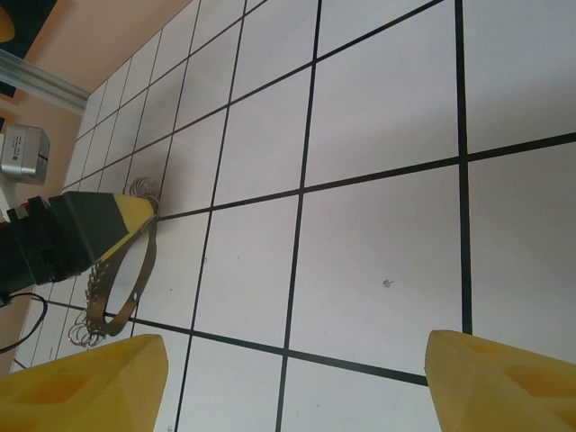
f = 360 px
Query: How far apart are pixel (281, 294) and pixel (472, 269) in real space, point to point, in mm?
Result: 112 millimeters
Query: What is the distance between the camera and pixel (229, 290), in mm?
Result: 256 millimeters
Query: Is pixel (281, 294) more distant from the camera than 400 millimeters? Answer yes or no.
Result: No
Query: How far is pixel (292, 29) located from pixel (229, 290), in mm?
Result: 213 millimeters
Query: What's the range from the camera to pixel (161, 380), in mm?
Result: 91 millimeters
